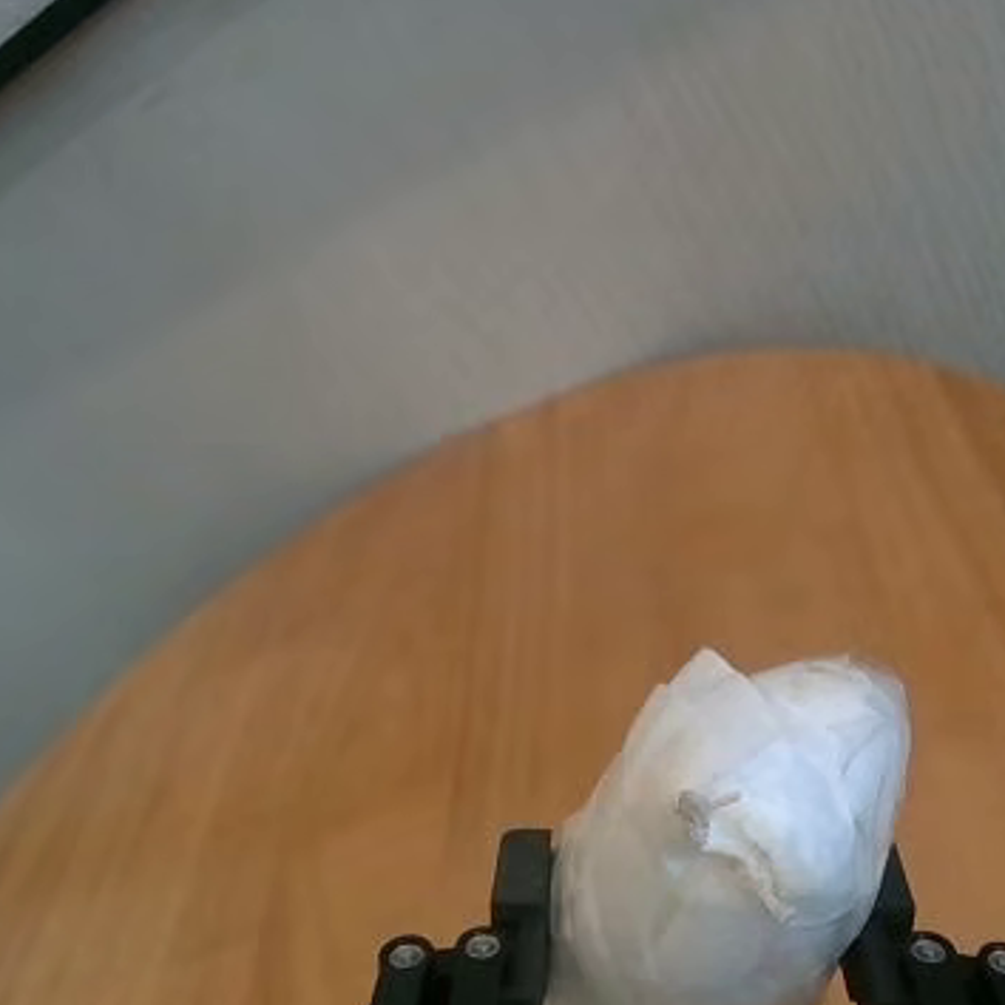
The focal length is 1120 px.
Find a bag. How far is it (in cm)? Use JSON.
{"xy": [750, 799], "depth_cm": 12.7}
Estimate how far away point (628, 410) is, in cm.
49.6
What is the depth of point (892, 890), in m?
0.145
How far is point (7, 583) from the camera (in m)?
0.747
